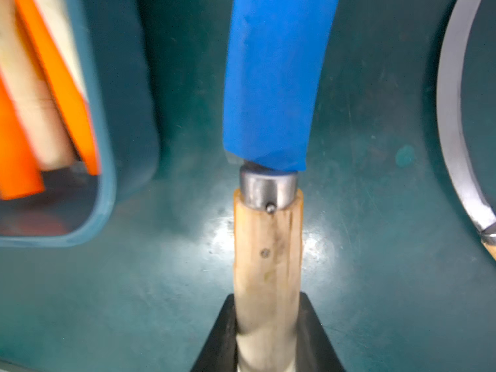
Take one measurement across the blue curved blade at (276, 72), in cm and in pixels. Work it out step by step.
Physical size ≈ 2.6 cm
Edge pixels: (227, 62), (318, 81)
Size in the image = sqrt((318 - 227)^2 + (81 - 62)^2) = 93 px
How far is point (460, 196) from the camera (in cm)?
15.4
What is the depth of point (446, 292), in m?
0.18
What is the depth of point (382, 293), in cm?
18.7
